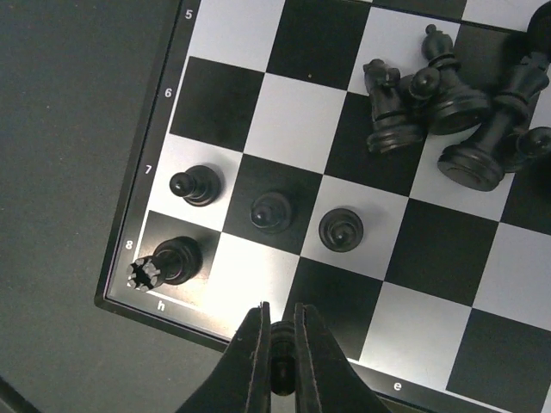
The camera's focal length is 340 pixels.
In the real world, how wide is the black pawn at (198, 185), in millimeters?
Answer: 15 mm
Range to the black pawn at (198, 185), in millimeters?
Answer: 120 mm
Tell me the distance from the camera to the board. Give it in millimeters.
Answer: 119 mm
